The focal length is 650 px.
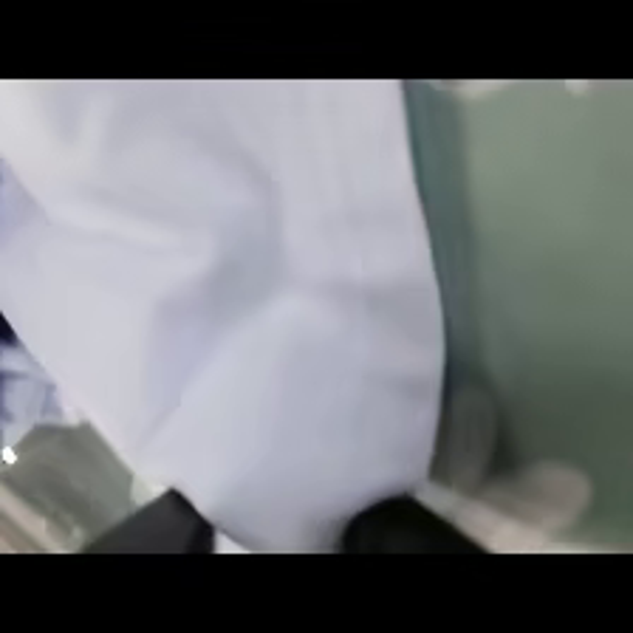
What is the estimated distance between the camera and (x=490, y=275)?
119 millimetres

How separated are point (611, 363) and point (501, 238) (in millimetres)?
29

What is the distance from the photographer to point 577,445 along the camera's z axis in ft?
0.414

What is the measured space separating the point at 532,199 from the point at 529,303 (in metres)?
0.019

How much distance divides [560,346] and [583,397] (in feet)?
0.036

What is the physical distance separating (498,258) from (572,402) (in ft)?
0.104

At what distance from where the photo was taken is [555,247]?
0.363ft

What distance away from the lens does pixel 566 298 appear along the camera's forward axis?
11.3 cm

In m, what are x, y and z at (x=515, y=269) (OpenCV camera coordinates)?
(0.043, -0.015, 0.116)

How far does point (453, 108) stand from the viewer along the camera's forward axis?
0.370 ft

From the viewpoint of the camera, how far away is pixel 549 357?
12.2cm

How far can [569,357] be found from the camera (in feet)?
0.390

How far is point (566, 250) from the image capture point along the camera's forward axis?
0.359 ft

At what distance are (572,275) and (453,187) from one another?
25 millimetres

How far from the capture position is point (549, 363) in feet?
0.401

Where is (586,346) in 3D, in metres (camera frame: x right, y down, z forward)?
(0.055, -0.001, 0.115)

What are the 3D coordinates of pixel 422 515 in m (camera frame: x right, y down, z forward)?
(0.034, 0.037, 0.148)
